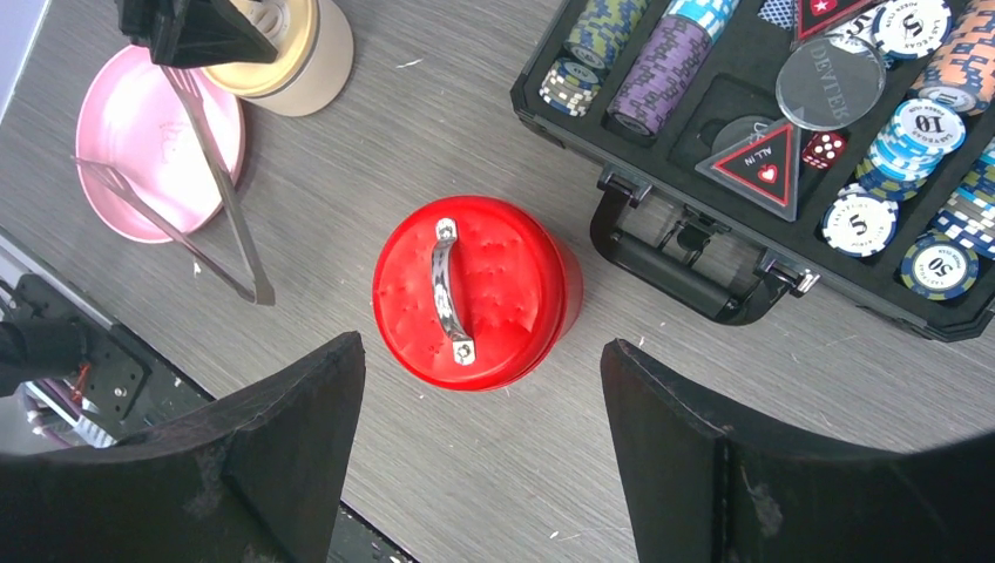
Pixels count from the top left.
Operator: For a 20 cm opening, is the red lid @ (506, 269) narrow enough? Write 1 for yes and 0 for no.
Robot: 1
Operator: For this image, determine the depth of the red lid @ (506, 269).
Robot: 26.1 cm
